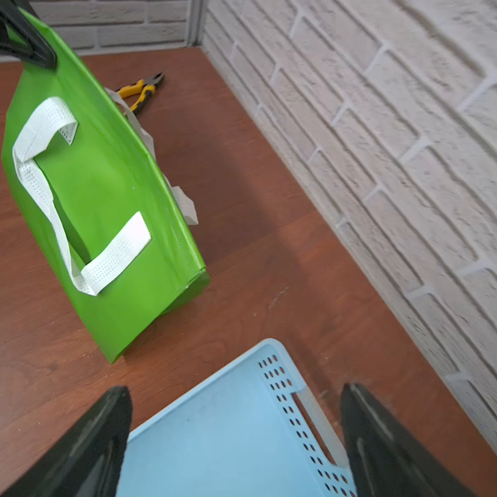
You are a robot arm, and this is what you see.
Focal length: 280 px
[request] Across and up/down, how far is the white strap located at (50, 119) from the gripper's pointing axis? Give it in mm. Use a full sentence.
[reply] To center the white strap located at (50, 119) on the tool axis, the gripper moves 164 millimetres to the left and 70 millimetres up.
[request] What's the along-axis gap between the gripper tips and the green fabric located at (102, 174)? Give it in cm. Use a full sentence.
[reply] The forward distance from the fingertips along the approach axis to the green fabric located at (102, 174) is 17.6 centimetres.
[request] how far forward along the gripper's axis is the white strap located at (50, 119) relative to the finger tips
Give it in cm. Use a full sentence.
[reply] In the pointing direction, the distance still to close between the jaws and the white strap located at (50, 119) is 19.7 centimetres.
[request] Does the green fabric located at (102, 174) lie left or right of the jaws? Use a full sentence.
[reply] To bring the tool in line with the green fabric located at (102, 174), nudge it left.
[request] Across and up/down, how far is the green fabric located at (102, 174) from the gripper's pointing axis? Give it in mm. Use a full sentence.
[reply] The sideways and vertical offset from the gripper's axis to the green fabric located at (102, 174) is 117 millimetres to the left and 30 millimetres up.
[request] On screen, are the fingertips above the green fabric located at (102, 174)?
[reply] No.
